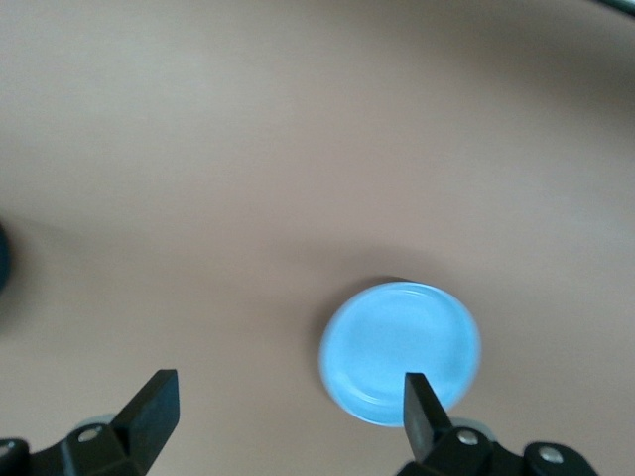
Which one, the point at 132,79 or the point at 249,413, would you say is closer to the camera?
the point at 132,79

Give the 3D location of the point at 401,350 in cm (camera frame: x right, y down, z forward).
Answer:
(10.6, 14.5, 50.1)

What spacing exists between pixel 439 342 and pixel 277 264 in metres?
0.235

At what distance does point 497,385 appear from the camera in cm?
52.2

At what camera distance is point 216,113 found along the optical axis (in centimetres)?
44.1

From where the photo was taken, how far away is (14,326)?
1.553 ft

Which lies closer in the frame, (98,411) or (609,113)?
(609,113)

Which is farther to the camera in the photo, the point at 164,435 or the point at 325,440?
the point at 325,440

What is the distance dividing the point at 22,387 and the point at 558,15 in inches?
31.44

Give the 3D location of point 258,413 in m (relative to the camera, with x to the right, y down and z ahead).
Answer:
(-0.082, 0.233, 0.512)

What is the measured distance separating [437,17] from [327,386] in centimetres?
47.1

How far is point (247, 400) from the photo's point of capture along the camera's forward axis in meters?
0.508

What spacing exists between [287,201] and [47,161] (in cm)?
28.1

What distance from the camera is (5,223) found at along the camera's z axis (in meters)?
0.450

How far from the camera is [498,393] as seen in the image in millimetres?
524

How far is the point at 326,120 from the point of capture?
0.449 meters

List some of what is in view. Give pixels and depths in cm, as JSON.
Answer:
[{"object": "plate", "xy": [399, 352], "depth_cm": 50.2}]

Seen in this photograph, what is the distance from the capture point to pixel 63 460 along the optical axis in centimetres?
9.7
